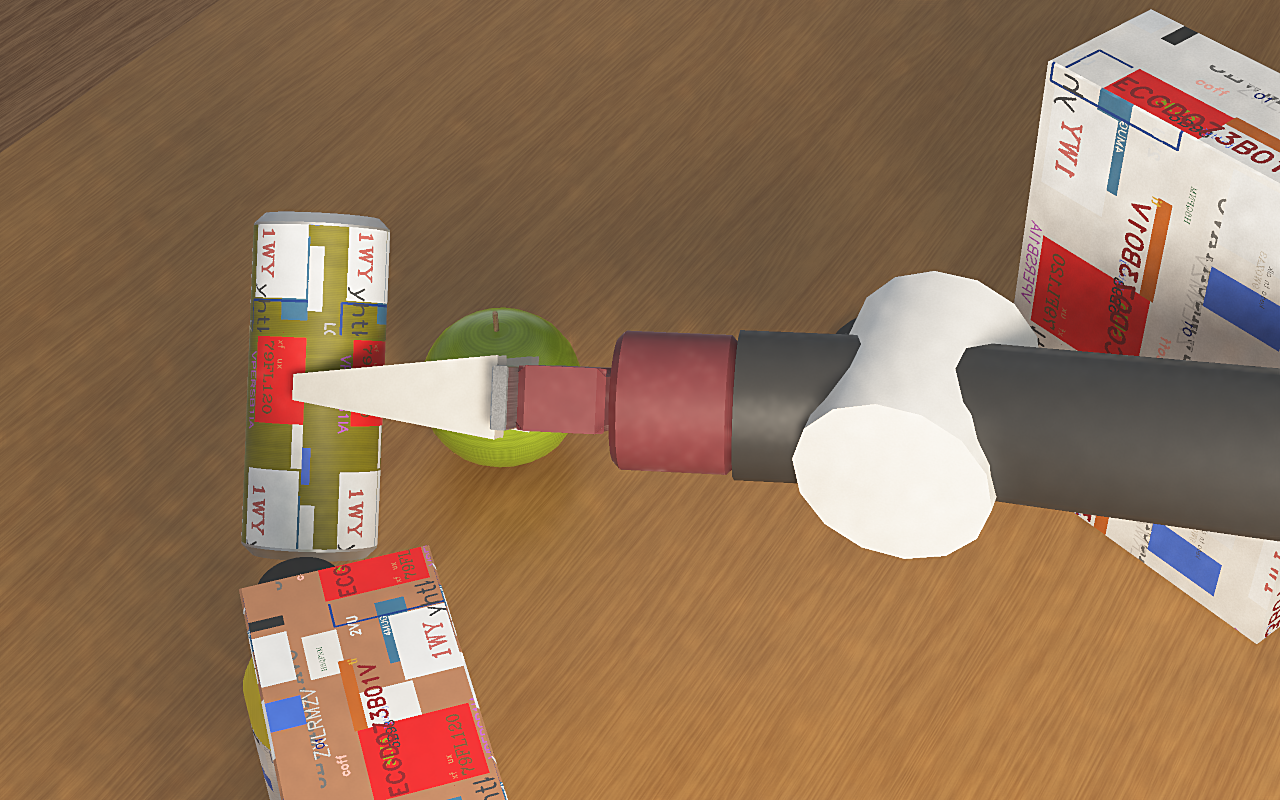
- the can seen at (309, 332) depth: 722 millimeters.
- the spot at pixel (449, 618) depth: 553 millimeters.
- the spot at pixel (546, 361) depth: 866 millimeters.
- the spot at pixel (749, 104) depth: 1133 millimeters.
- the spot at pixel (447, 26) depth: 1207 millimeters.
- the spot at pixel (533, 649) depth: 819 millimeters.
